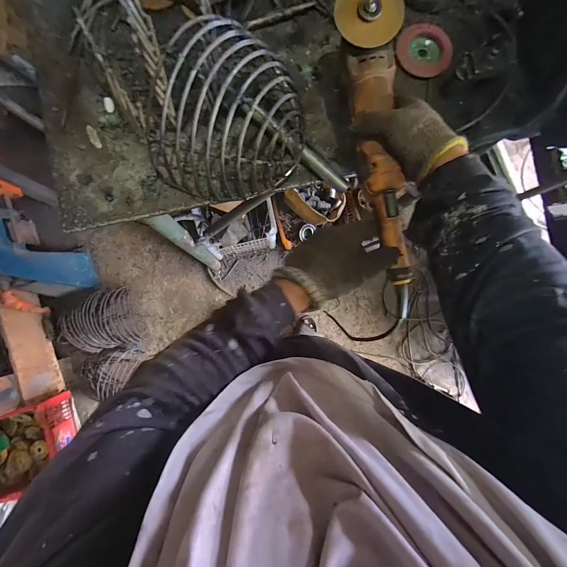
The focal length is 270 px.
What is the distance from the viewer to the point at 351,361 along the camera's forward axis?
0.340 m

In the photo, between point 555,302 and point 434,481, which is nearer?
point 434,481

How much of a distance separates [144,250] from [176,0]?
3.359 feet

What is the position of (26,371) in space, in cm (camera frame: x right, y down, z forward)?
(-95.3, 32.6, 100.1)

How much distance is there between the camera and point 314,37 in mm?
460

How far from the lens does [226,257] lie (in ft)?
4.253

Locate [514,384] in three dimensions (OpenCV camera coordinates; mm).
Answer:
(200, 88, 233)

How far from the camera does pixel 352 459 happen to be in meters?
0.188

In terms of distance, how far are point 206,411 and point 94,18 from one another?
61.2 centimetres

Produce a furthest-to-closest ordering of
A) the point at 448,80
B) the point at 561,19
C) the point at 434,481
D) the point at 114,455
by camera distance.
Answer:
the point at 448,80
the point at 561,19
the point at 114,455
the point at 434,481

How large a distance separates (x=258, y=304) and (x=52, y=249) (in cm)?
151.7

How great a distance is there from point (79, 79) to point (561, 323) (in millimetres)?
701

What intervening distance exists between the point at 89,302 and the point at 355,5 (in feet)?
4.281

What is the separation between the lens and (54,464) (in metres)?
0.204

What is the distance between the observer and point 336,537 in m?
0.147

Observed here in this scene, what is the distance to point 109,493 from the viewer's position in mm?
179

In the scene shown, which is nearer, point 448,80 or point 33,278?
point 448,80

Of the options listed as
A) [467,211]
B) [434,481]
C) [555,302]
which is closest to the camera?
[434,481]

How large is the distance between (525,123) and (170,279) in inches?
50.77

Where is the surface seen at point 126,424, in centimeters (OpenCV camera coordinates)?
(-12.9, 11.6, 22.3)

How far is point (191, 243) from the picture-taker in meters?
0.821

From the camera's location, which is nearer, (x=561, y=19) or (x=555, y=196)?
(x=561, y=19)

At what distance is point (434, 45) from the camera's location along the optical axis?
0.448 meters
